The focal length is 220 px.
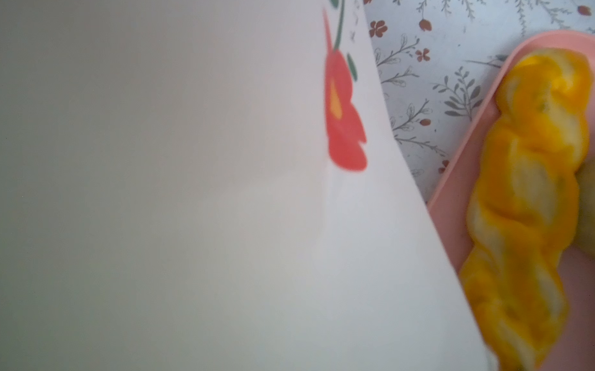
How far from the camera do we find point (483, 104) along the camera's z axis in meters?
0.16

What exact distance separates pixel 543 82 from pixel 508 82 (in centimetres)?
1.8

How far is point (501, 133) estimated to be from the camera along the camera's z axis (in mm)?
148

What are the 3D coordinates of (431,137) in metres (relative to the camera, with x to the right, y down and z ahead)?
(0.107, -0.036, 0.174)

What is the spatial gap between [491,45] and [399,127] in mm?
95

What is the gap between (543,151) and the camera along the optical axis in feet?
0.44

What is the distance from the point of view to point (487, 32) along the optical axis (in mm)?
176

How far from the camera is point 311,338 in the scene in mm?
68

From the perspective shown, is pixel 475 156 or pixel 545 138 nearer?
pixel 545 138

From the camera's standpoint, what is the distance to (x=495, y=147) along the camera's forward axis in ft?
0.48

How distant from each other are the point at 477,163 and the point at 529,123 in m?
0.04

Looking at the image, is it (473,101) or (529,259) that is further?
(473,101)

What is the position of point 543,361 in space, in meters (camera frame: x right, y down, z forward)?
(0.141, 0.095, 0.130)

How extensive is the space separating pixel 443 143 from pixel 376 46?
0.10 metres

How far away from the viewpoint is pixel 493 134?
153 millimetres

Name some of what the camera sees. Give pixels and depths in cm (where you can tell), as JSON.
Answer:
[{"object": "twisted stick", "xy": [528, 191], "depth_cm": 13.2}, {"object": "bag", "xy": [221, 191]}]

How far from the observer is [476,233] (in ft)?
0.48

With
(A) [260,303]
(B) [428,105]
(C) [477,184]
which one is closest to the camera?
(A) [260,303]
